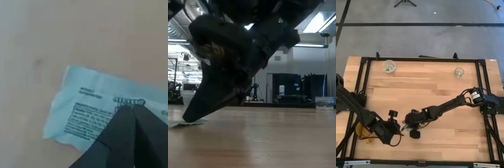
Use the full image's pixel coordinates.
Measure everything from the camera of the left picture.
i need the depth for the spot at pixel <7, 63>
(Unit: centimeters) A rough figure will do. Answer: 10 centimeters
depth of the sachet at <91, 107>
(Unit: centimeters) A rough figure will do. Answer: 9 centimeters
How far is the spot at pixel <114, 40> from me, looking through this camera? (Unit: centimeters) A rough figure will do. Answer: 9 centimeters
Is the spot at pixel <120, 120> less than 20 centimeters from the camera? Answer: yep
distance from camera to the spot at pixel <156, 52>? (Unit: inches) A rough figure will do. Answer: 3 inches
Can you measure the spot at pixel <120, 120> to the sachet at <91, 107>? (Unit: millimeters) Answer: 10 millimeters
